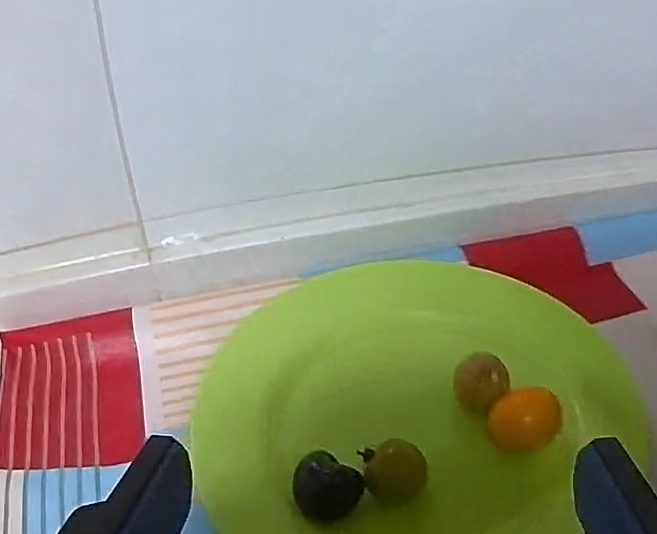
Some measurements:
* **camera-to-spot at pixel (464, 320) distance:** 33.3 centimetres
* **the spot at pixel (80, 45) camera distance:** 26.8 centimetres
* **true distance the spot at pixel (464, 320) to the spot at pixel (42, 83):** 25.7 centimetres
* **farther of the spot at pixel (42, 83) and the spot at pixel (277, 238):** The spot at pixel (277, 238)
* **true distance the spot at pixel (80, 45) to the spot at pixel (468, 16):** 20.2 centimetres
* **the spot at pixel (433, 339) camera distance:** 32.8 centimetres
